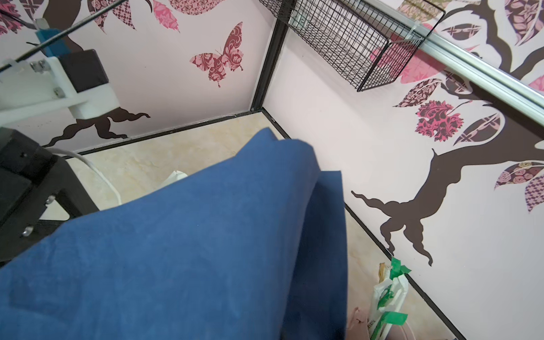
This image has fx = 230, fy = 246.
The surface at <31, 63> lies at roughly 15.1 centimetres from the camera.
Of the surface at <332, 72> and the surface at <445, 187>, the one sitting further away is the surface at <332, 72>.
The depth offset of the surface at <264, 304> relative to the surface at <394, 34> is -43.3 centimetres.
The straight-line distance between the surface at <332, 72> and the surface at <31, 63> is 63.4 centimetres.
